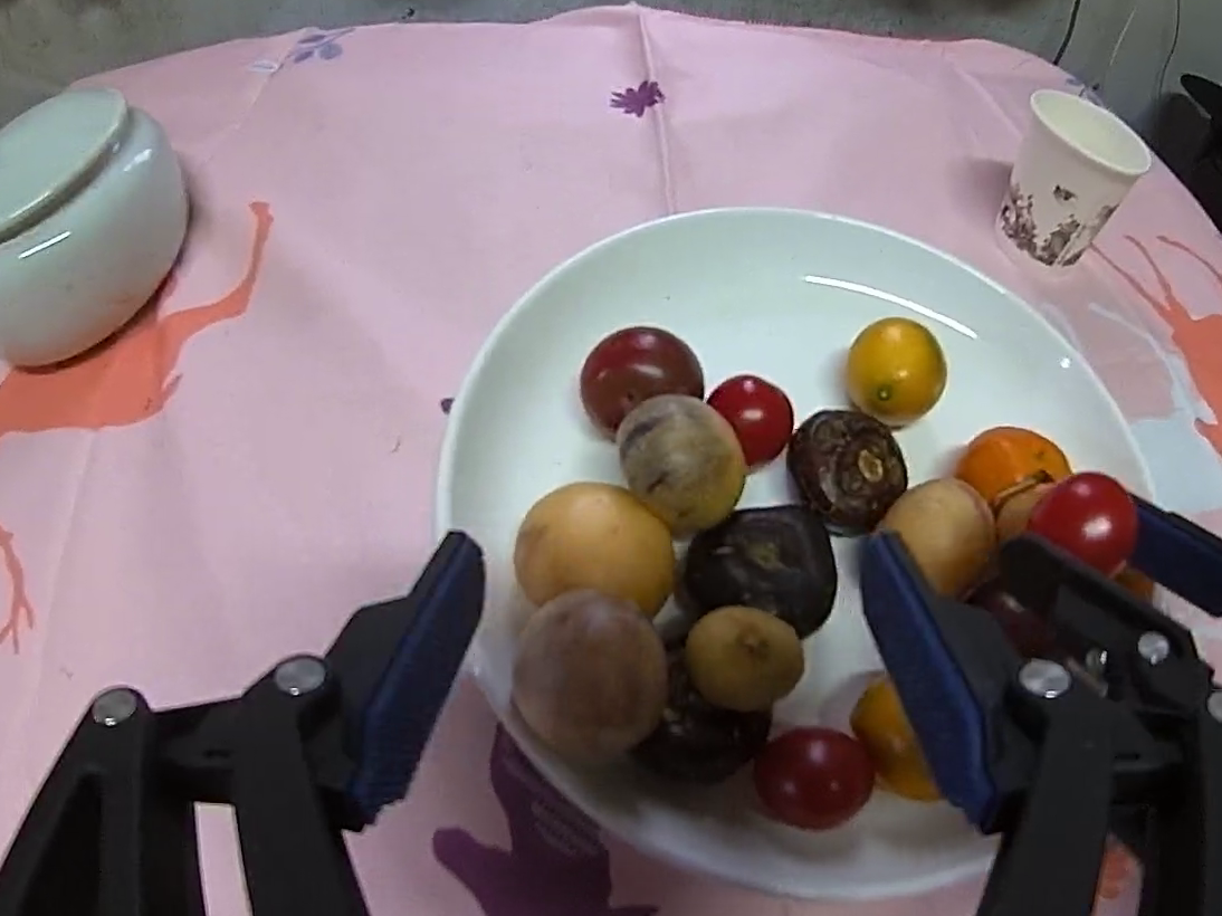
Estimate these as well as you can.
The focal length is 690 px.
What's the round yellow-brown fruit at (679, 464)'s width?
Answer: 39 mm
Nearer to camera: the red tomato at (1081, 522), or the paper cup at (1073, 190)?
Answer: the red tomato
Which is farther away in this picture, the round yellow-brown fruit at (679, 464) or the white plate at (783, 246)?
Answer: the white plate
